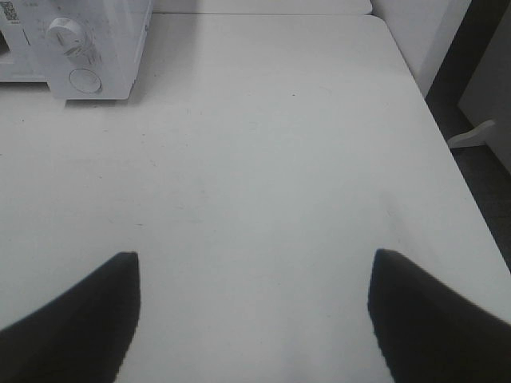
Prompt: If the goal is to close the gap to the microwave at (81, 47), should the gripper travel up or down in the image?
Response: up

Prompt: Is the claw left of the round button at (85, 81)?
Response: No

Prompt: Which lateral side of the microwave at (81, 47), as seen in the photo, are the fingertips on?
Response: right

